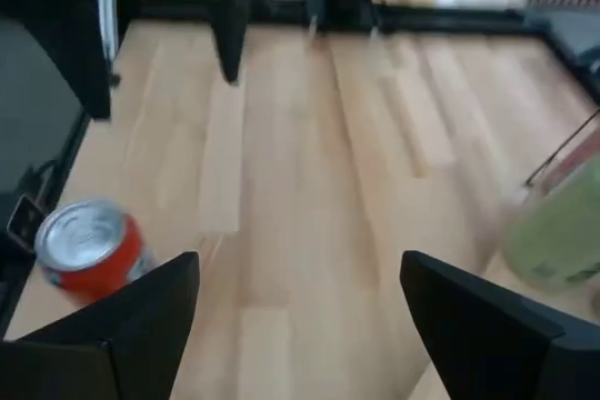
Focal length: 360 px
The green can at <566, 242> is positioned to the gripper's right.
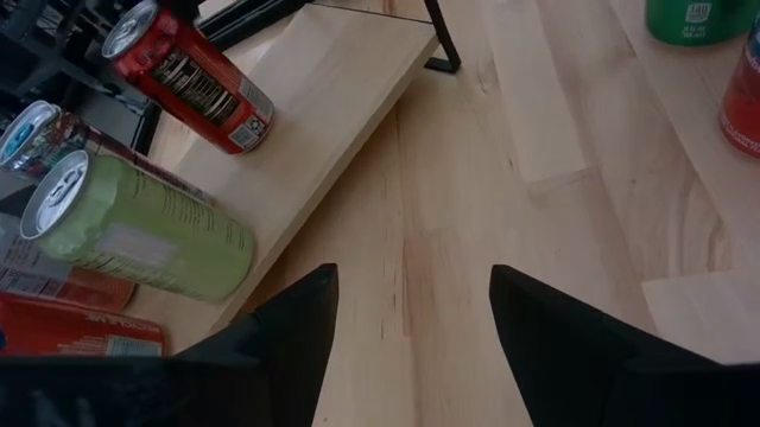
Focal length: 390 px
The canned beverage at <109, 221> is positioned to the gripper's left.
